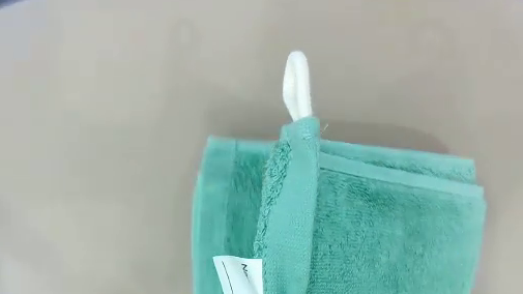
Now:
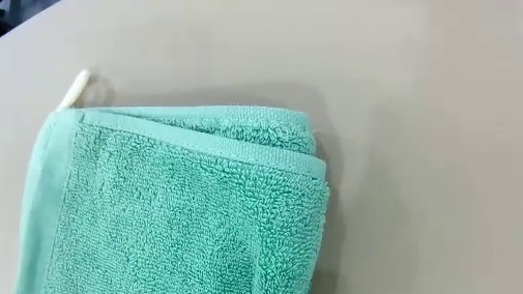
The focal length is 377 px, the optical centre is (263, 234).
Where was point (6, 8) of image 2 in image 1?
out of view
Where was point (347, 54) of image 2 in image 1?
[484, 106]
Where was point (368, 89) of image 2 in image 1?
[493, 133]
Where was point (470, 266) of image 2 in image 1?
out of view
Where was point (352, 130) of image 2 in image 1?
[482, 158]
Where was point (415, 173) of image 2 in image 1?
[511, 188]
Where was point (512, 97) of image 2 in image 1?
out of view
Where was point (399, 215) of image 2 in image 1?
[500, 213]
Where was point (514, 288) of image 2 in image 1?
out of view
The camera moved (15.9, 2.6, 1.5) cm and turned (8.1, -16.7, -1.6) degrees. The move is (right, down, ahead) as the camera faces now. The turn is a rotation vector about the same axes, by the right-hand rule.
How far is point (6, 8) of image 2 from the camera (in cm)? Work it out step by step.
Same point in image 1: out of view, so can't triangulate
Depth ≈ 129.8 cm
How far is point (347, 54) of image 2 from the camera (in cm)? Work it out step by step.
Same point in image 1: (484, 106)
Lens distortion: too large to triangulate
Depth ≈ 14.4 cm
